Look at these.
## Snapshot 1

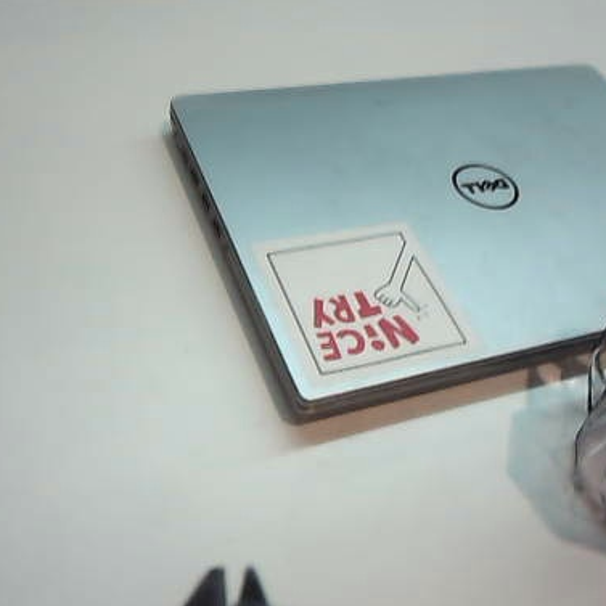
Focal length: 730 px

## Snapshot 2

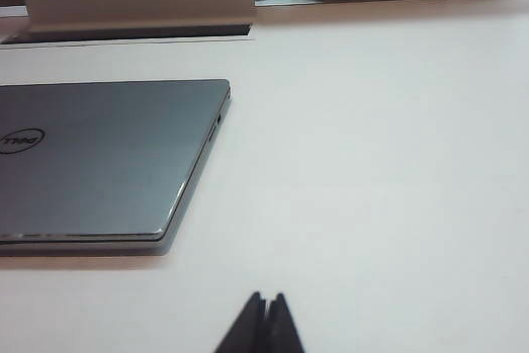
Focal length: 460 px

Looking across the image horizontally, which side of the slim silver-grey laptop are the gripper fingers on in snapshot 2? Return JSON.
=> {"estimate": "right"}
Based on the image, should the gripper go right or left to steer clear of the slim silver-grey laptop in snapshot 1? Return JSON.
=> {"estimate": "left"}
